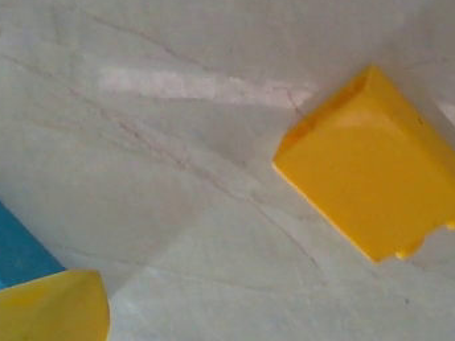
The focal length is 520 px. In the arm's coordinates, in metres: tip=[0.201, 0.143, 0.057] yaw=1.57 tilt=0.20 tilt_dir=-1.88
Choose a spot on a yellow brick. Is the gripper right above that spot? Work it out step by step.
Yellow brick: at (374, 164)
Going straight down, the gripper lands at: (336, 191)
Offset right in the picture ≈ 0.008 m
Offset up in the picture ≈ 0.009 m
Picture right, in the arm's axes = (cos(yaw), sin(yaw)) = (cos(1.57), sin(1.57)) = (0.001, 1.000)
Picture up, in the arm's axes = (-sin(yaw), cos(yaw)) = (-1.000, 0.001)
Move = offset right × picture right + offset up × picture up = 0.008 × (0.001, 1.000) + 0.009 × (-1.000, 0.001) = (-0.009, 0.008) m
New position = tip + move = (0.201, 0.143) + (-0.009, 0.008) = (0.192, 0.151) m
Length of the move = √((-0.009)² + 0.008²) = 0.012 m
Lined up (within 0.02 m)? 0.012 < 0.02, so yes
